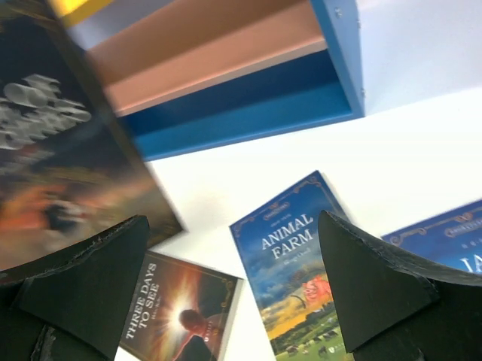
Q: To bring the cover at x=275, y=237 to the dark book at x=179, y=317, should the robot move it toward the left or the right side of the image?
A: left
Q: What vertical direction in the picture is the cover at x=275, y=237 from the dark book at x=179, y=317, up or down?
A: up
